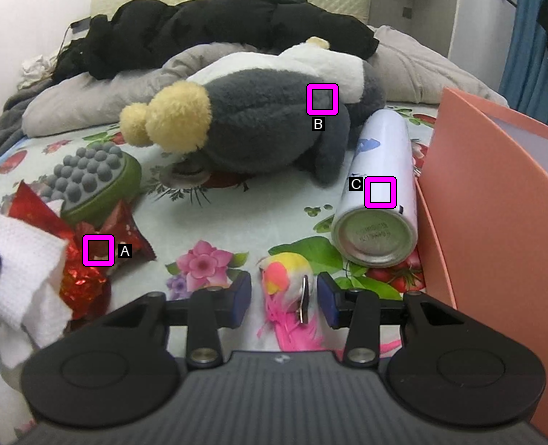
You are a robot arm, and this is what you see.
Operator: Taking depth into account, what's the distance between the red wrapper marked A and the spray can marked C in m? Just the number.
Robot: 0.193
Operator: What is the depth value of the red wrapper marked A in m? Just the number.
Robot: 0.155
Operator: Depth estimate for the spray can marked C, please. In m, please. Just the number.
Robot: 0.163
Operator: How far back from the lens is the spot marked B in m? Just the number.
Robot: 0.218
